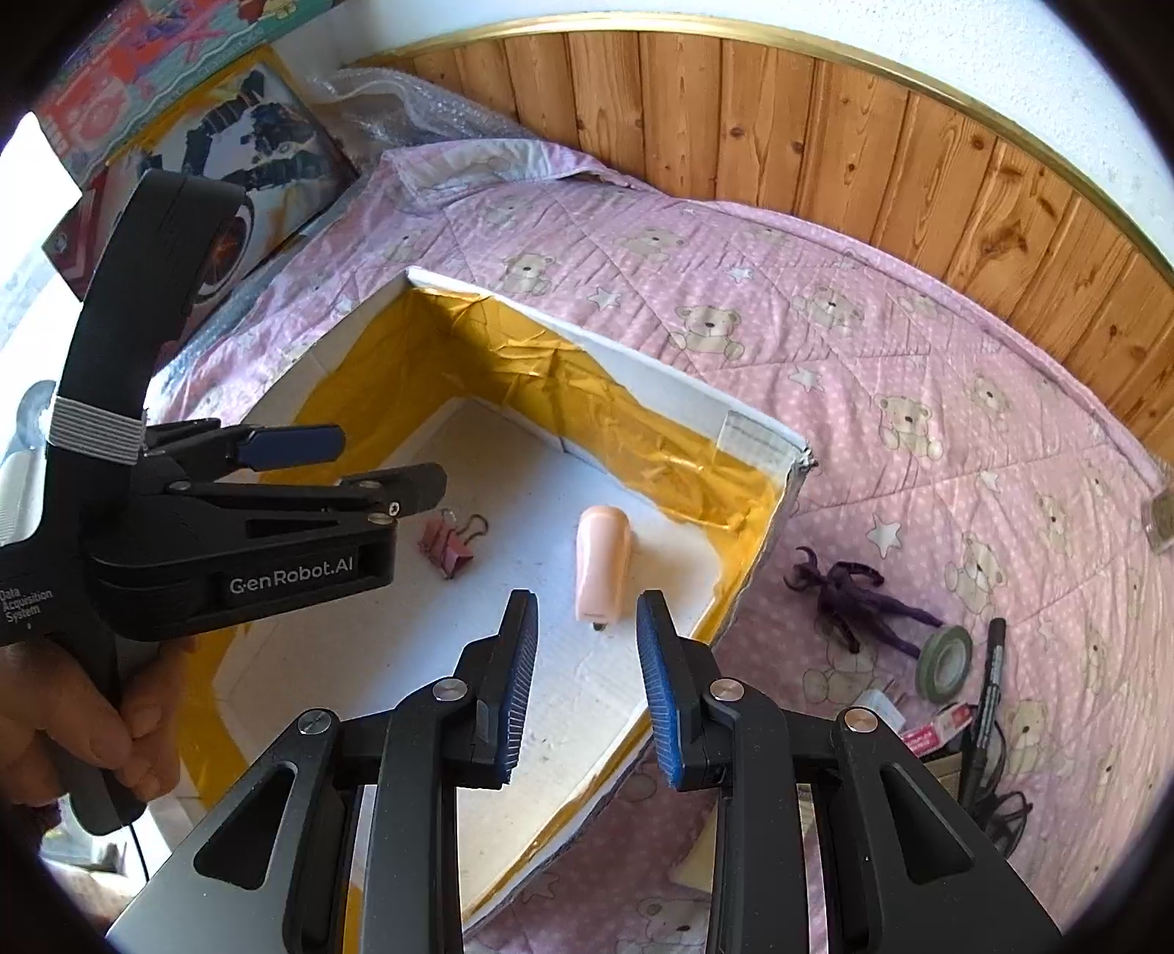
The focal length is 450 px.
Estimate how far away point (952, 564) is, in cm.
22.5
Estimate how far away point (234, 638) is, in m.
0.23
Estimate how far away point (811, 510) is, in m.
0.26
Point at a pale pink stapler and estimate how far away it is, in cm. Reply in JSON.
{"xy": [605, 531], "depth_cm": 22.0}
